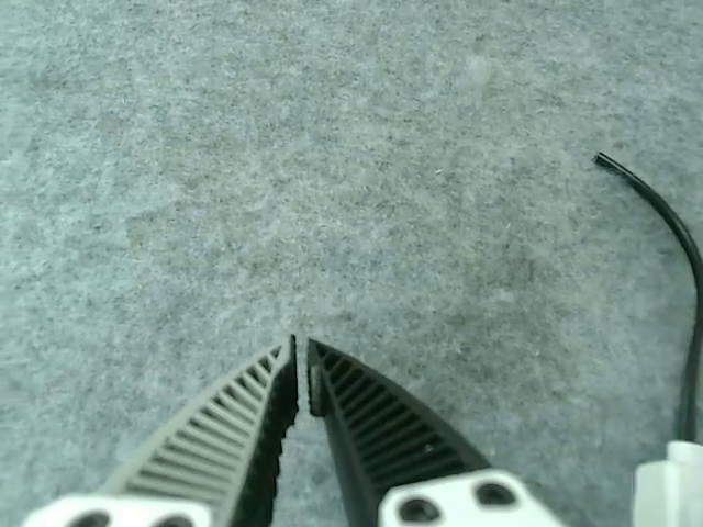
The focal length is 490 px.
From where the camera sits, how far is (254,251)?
186mm

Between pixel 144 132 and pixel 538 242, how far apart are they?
167 millimetres

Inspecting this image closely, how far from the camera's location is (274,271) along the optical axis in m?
0.18

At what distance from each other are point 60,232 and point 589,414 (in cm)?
19.9

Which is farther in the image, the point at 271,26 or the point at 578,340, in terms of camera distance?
the point at 271,26

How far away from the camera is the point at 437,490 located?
0.242 ft

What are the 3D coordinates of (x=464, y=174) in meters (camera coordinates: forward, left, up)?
(0.206, -0.048, 0.037)

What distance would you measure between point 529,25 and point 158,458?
25.4 cm

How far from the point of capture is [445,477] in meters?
0.08

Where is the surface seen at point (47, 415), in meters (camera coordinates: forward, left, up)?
(0.159, 0.096, -0.048)

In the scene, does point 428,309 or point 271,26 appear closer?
point 428,309

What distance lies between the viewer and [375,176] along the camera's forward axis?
0.670ft

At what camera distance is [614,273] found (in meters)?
0.19

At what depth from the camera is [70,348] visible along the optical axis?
0.17 m

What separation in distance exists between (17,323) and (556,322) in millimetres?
189

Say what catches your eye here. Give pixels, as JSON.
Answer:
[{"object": "curved black cord", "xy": [682, 232]}]

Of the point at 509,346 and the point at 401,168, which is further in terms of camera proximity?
the point at 401,168

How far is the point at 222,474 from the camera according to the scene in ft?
0.26
